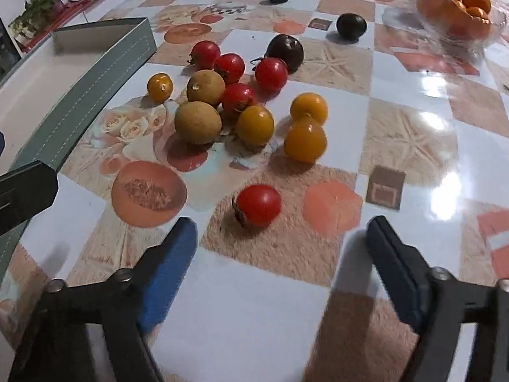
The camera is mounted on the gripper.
Query: With y measured upward from the image's bottom edge, which of the tan round fruit at (x=197, y=121) or the small red tomato at (x=257, y=204) comes first when sorting by y descending?
Result: the tan round fruit
Query: If the image is covered over from the bottom upward, is the small red tomato at (x=257, y=204) hidden before the tan round fruit at (x=197, y=121)?
Result: yes
